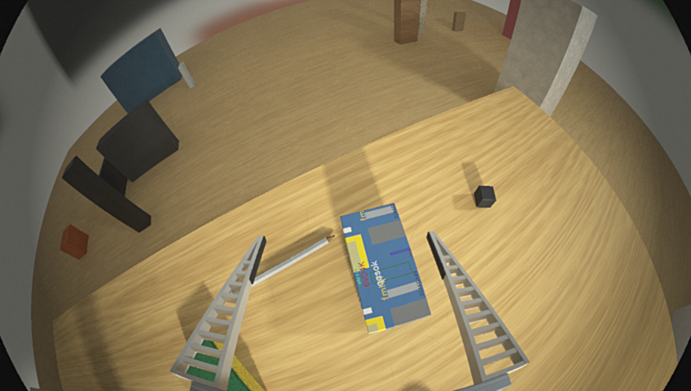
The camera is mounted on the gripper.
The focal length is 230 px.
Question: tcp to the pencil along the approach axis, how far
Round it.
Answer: 3 in

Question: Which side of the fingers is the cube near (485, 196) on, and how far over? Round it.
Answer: 7 in to the right

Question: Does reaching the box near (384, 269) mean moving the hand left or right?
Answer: right

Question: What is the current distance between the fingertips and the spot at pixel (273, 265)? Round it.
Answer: 6 in

